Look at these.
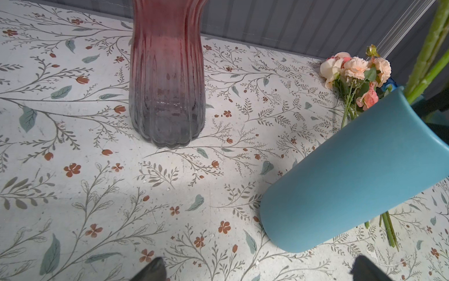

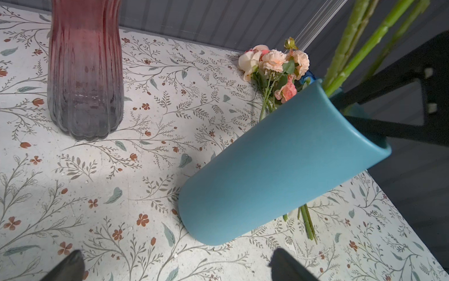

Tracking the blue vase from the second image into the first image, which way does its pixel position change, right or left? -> right
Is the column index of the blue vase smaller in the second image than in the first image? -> yes
